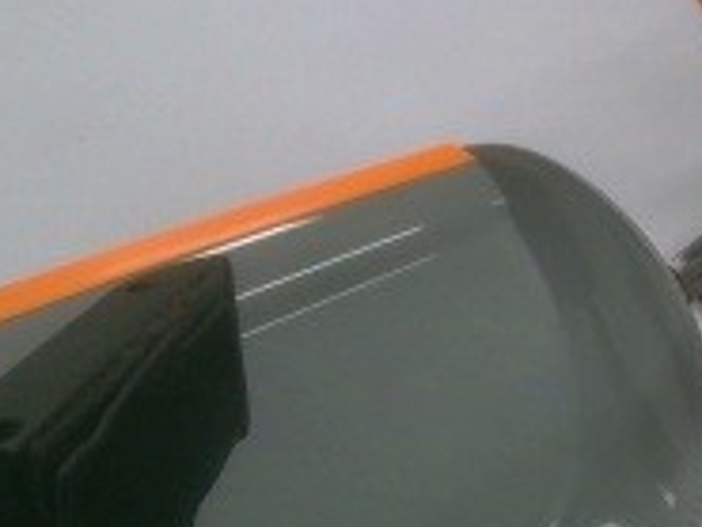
What's the depth to the dustpan seen at (476, 354)?
A: 394 millimetres
B: 776 millimetres
C: 201 millimetres
Answer: C
Which one's nearer, the spot at pixel (286, 172) or the spot at pixel (639, 290)?
A: the spot at pixel (639, 290)
B: the spot at pixel (286, 172)
Answer: A
What is the direct line distance between the spot at pixel (24, 123) and the dustpan seen at (476, 354)?
A: 504 millimetres
B: 911 millimetres
C: 154 millimetres
D: 279 millimetres
Answer: C
The spot at pixel (639, 290) to the spot at pixel (130, 43), how far?
A: 930 millimetres
B: 428 millimetres
C: 90 millimetres
D: 197 millimetres
Answer: D
